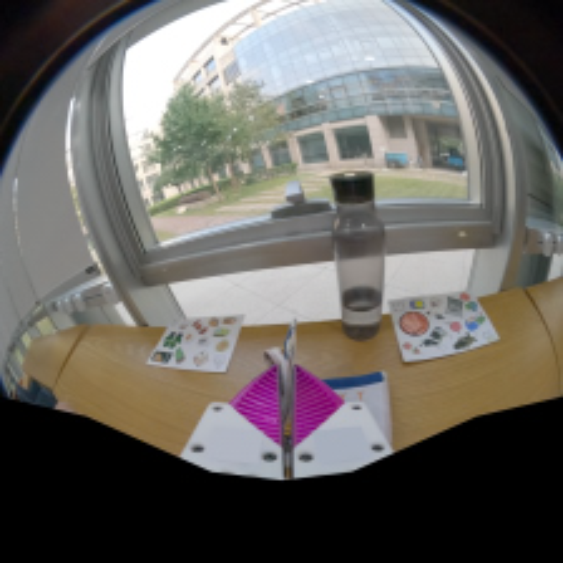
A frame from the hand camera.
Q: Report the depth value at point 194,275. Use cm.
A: Depth: 47.1 cm.
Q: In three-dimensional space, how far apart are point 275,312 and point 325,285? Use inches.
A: roughly 23.9 in
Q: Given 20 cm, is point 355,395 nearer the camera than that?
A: No.
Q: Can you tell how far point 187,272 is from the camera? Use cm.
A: Maybe 46.7 cm.
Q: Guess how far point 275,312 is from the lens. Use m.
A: Approximately 2.080 m.
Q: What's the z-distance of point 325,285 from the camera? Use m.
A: Around 2.266 m.
